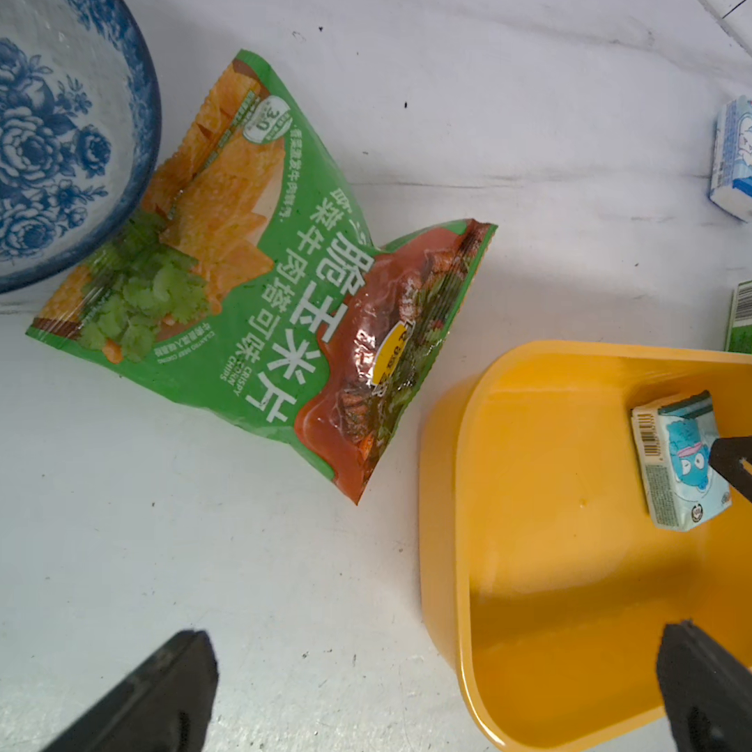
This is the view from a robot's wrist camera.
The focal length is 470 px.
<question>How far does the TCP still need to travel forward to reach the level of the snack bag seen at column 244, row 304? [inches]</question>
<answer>4 inches</answer>
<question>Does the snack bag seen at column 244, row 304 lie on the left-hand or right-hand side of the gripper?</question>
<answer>Left</answer>
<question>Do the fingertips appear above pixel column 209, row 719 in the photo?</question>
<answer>Yes</answer>
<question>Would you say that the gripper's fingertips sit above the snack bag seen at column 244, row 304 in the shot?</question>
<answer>No</answer>
